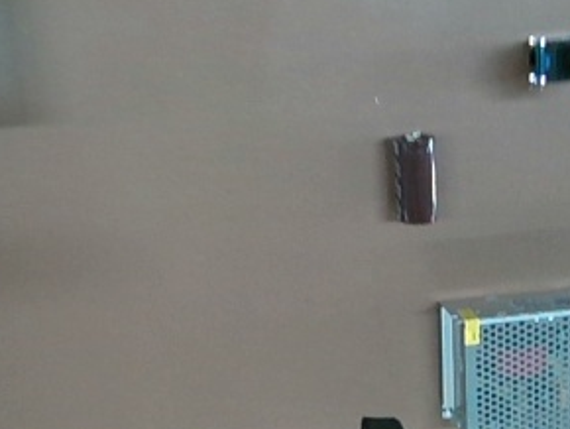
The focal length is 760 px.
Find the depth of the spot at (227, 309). Roughly 0.587 meters.
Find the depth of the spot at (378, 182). Roughly 0.578 meters.
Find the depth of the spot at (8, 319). Roughly 0.564 meters.
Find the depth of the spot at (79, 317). Roughly 0.572 meters.
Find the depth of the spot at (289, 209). Roughly 0.573 meters.
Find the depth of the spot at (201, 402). Roughly 0.605 meters.
